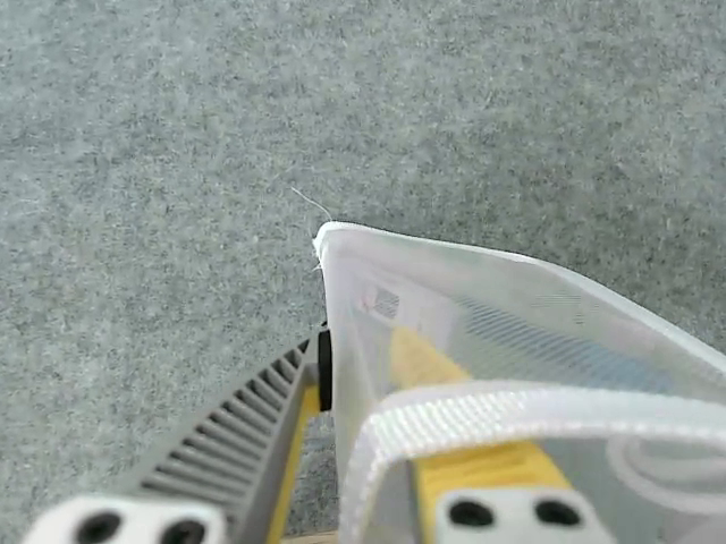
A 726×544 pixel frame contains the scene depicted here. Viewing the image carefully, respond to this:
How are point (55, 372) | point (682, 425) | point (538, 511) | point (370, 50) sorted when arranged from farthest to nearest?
point (370, 50)
point (55, 372)
point (682, 425)
point (538, 511)

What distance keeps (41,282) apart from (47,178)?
0.054m

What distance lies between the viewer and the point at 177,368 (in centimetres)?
26.7

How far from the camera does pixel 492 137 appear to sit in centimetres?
29.2

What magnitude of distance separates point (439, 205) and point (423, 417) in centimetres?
20.8

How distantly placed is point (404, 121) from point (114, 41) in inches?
6.33

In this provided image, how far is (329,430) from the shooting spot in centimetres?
27.2

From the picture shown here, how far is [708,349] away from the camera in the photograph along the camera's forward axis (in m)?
0.289

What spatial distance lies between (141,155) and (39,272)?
79mm

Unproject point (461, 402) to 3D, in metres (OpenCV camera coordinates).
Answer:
(0.020, 0.025, 0.094)

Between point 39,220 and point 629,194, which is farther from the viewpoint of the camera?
point 629,194

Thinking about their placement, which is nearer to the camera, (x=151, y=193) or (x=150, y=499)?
(x=150, y=499)

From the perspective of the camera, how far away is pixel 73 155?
0.883ft

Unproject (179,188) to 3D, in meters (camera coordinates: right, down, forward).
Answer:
(-0.090, -0.041, 0.273)

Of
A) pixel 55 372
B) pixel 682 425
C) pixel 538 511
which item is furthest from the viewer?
pixel 55 372

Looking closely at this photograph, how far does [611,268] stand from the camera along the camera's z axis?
29.4 centimetres

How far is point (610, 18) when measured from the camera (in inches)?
11.96

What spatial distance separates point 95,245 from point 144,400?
84 millimetres

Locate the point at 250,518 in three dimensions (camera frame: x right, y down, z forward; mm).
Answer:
(-15, 39, 79)

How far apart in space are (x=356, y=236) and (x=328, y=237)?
0.015 metres

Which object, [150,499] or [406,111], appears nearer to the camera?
[150,499]

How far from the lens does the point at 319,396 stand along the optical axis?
0.118 meters

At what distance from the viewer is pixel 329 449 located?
0.272 metres
